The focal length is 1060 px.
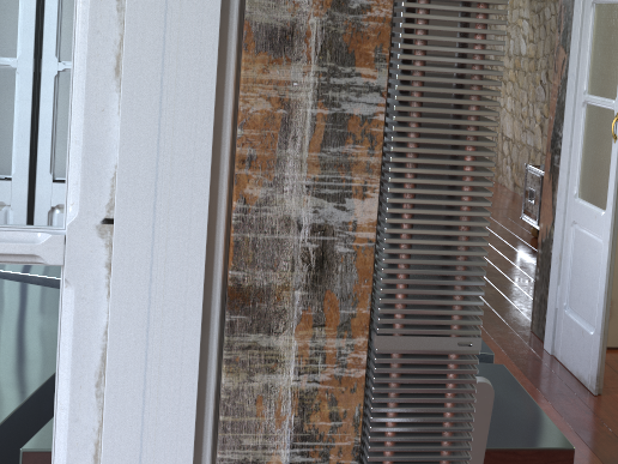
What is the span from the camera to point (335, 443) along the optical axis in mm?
1163

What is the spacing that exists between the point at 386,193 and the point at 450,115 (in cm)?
11

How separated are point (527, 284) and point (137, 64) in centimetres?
520

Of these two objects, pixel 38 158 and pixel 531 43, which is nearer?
pixel 38 158

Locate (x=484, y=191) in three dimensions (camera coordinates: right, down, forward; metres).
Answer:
(0.18, -0.04, 1.10)

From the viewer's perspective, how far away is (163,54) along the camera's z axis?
1.07 meters

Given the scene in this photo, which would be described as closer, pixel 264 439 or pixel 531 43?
pixel 264 439

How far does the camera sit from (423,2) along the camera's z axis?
3.47 feet

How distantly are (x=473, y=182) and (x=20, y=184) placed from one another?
1.52 feet

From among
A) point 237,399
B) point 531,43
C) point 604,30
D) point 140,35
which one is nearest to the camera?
point 140,35

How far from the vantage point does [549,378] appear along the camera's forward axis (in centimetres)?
446

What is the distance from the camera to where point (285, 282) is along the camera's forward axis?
3.68 feet

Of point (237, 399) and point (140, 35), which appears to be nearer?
point (140, 35)

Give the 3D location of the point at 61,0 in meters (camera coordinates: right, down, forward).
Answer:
(-0.25, -0.23, 1.08)

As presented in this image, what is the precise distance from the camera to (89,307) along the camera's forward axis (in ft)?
3.71

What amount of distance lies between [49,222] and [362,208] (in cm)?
32

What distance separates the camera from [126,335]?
1128 mm

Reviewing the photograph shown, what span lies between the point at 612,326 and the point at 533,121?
4365 mm

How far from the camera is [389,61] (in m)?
1.09

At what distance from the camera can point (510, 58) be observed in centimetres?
973

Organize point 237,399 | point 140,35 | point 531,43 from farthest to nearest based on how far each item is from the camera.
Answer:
point 531,43
point 237,399
point 140,35

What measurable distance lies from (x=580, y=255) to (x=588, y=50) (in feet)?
2.89

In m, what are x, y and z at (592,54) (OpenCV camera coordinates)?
(1.21, -0.75, 4.40)
